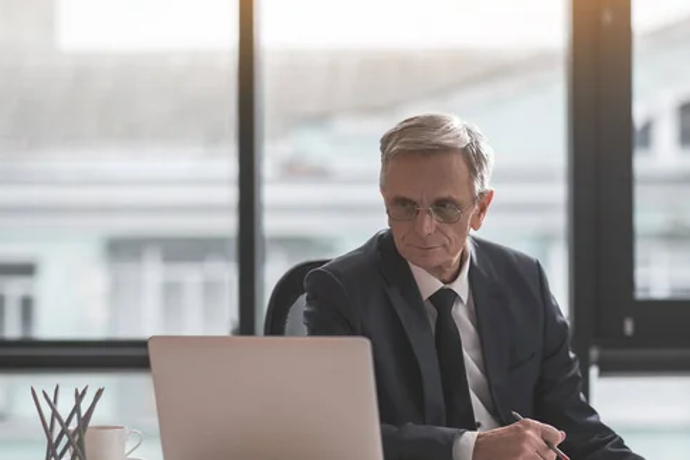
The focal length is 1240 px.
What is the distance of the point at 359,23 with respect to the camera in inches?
167

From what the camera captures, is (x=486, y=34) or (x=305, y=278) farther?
(x=486, y=34)

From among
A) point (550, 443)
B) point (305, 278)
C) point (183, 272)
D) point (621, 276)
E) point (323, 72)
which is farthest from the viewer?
point (183, 272)

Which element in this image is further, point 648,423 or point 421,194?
point 648,423

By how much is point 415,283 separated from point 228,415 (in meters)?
0.71

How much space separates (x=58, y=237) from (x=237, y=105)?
3855 mm

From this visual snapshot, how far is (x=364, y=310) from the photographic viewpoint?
7.72ft

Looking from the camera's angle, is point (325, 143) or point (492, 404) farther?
point (325, 143)

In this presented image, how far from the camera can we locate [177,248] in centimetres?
711

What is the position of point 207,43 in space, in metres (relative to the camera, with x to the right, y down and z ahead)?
(-0.46, -0.62, 4.14)

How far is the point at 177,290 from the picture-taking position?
6.85 metres

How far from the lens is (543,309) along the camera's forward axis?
2.53 metres

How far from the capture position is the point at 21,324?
6.87 meters

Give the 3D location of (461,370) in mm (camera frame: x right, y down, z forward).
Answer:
(220, 266, 2347)

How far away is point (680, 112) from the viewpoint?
4.22m

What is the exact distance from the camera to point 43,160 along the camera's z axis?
15.7 ft

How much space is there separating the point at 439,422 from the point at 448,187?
0.46 meters

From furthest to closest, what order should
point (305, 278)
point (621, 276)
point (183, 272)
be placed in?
point (183, 272)
point (621, 276)
point (305, 278)

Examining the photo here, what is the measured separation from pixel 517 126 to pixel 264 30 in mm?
1445

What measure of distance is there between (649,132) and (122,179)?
2383mm

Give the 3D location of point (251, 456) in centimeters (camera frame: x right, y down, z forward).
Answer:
(-14, 33, 180)

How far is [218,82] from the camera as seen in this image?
4.17 m

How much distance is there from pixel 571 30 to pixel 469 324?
1615 millimetres
